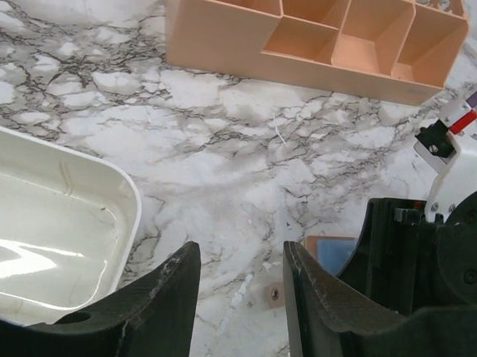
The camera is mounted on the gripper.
quick check: the card holder at x=327, y=250 left or right of the tool tip
right
Is the card holder at x=327, y=250 beyond where the jaws end up after a 70mm advance along their pointing direction?
Yes.
depth of the peach organizer at x=304, y=50
Give it in millimeters.
380
